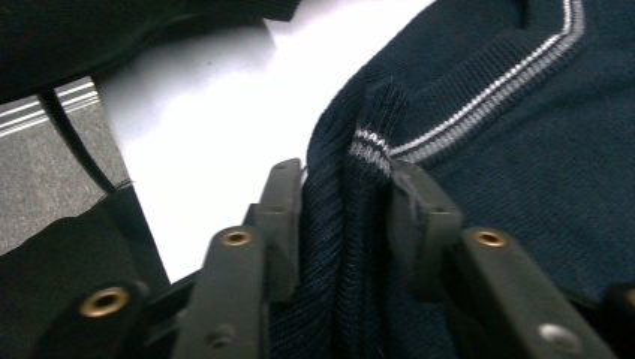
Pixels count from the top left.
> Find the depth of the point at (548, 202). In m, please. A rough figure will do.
around 0.10m
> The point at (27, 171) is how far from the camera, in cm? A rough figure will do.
around 85cm
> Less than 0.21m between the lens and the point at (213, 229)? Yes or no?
yes
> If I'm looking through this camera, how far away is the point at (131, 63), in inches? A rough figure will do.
around 6in
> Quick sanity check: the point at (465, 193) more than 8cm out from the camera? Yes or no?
yes
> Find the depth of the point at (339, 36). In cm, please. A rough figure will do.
around 16cm
